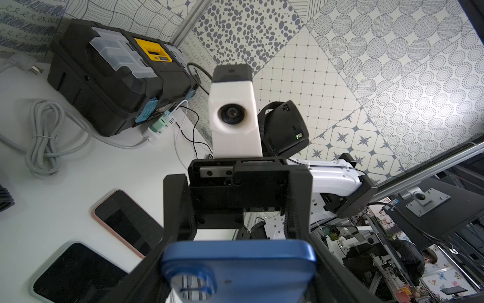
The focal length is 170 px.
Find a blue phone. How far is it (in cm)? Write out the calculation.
Position in the image: (251, 270)
Endpoints: (162, 271), (315, 271)
Apparent size = 315 - 162 = 153 px
True size ≈ 6.6 cm
Distance = focal length · true size / apparent size = 170 · 6.6 / 153 = 7.3 cm
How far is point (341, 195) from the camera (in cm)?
37.3
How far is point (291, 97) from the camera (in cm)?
71.3
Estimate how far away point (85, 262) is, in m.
0.289
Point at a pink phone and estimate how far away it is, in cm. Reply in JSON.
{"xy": [120, 215], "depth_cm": 36.7}
